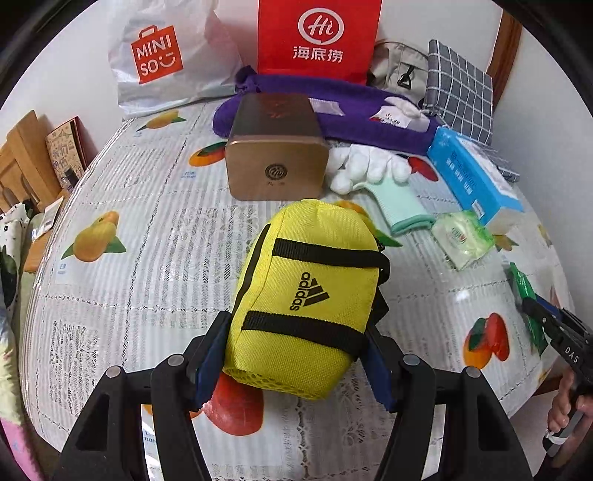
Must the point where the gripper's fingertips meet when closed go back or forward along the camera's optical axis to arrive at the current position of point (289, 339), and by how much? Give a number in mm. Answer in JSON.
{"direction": "back", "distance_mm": 43}

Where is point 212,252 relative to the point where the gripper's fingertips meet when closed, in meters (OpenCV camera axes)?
(-0.062, -0.038, 0.038)

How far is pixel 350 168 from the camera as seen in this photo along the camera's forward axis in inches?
7.85

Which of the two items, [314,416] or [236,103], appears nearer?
[314,416]

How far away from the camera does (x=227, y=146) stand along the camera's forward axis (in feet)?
0.498

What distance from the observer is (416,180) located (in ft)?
0.818

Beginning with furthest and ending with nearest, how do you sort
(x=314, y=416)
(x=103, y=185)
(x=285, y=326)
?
(x=103, y=185), (x=314, y=416), (x=285, y=326)

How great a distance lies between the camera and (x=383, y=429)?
110mm

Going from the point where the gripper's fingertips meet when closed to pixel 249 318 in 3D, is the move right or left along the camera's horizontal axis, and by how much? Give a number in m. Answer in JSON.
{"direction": "left", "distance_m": 0.018}

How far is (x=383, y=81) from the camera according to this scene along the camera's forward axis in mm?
368

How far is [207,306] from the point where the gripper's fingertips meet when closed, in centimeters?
6.0

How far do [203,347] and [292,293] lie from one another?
0.147 feet

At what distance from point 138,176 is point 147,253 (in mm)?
121

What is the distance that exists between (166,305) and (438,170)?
0.369 meters

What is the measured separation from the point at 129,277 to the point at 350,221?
0.170 metres

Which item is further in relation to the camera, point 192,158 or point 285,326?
point 192,158

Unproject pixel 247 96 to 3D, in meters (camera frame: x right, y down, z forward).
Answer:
(-0.049, -0.176, 0.201)

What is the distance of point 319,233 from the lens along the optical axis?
0.116 m

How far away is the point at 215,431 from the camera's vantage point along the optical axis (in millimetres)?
104

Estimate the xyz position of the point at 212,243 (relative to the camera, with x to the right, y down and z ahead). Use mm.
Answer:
(-63, -11, 173)

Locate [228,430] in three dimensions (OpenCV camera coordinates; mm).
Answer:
(-40, 107, 106)

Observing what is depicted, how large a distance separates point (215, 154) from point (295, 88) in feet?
0.822

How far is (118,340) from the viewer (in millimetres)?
123

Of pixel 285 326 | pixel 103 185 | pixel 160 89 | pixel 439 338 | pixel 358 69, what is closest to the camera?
pixel 285 326

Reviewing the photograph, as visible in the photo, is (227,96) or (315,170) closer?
(315,170)

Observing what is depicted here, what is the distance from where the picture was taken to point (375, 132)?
256mm

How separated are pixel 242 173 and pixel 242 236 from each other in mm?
52
